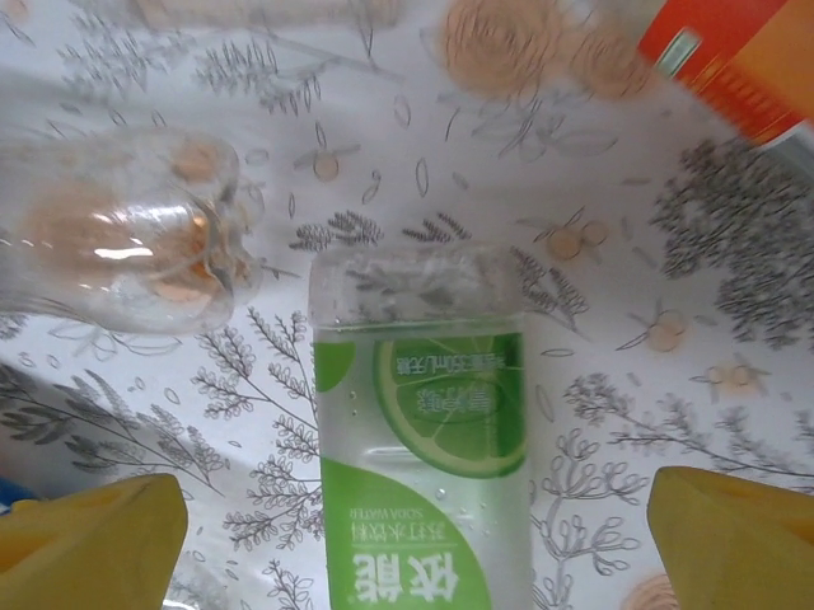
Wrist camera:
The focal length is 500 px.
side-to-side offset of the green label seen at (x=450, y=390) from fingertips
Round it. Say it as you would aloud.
Right by one centimetre.

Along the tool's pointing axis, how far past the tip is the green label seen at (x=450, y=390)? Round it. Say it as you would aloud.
Three centimetres.

